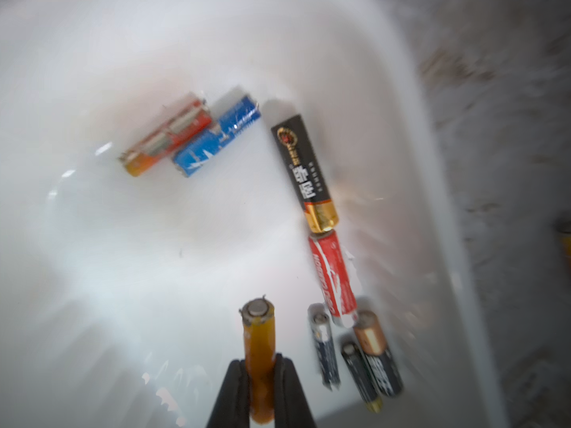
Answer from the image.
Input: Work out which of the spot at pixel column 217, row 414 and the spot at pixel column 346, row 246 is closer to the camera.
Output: For the spot at pixel column 217, row 414 versus the spot at pixel column 346, row 246, closer to the camera is the spot at pixel column 217, row 414.
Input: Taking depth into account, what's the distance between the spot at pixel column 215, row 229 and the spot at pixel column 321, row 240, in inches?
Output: The Euclidean distance from the spot at pixel column 215, row 229 to the spot at pixel column 321, row 240 measures 2.1 in.
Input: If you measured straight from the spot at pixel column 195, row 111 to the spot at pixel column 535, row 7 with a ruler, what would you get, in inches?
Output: The vector from the spot at pixel column 195, row 111 to the spot at pixel column 535, row 7 has a length of 6.0 in.
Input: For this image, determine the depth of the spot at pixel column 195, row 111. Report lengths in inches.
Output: From the viewpoint of this photo, the spot at pixel column 195, row 111 is 4.3 in away.
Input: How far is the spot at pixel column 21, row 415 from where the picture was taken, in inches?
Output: The camera sees the spot at pixel column 21, row 415 at a depth of 3.4 in.
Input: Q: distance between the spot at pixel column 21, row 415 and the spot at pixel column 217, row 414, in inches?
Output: The spot at pixel column 21, row 415 and the spot at pixel column 217, row 414 are 3.4 in apart.
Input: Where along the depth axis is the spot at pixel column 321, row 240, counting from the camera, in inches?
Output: The camera is separated from the spot at pixel column 321, row 240 by 5.1 in.
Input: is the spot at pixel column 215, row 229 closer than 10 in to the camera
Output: yes
